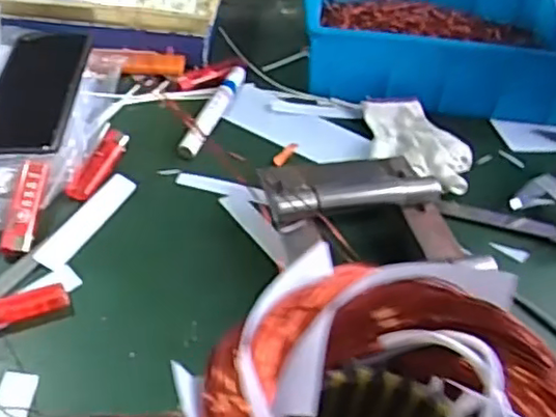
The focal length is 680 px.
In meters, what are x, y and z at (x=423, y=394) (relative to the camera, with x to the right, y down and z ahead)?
(0.060, 0.076, 0.282)

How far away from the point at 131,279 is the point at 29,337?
3.19 inches

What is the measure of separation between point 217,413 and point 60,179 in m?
0.38

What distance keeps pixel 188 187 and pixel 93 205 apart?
0.270 ft

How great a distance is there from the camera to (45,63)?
2.227 feet

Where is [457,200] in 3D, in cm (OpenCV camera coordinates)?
(16.3, -0.7, 61.8)

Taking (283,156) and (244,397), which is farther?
(283,156)

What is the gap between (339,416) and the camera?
12.04 inches

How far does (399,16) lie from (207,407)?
61.0cm

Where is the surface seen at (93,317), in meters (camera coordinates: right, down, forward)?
(-0.130, 0.077, 0.482)

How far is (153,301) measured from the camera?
0.49 m

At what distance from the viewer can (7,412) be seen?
423 mm

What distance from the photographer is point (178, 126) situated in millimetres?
646

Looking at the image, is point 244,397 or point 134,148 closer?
point 244,397

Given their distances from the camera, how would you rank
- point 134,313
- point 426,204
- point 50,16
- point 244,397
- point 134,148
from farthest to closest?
1. point 50,16
2. point 134,148
3. point 426,204
4. point 134,313
5. point 244,397

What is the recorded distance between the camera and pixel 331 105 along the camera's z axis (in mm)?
695

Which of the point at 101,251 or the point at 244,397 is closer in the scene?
the point at 244,397

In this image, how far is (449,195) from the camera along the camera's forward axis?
61.7 centimetres

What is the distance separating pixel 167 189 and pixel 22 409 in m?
0.23

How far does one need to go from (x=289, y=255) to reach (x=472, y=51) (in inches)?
11.35

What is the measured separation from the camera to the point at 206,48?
717 millimetres

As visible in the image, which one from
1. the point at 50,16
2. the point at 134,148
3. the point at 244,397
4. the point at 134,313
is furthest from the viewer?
the point at 50,16

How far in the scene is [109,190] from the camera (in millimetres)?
574
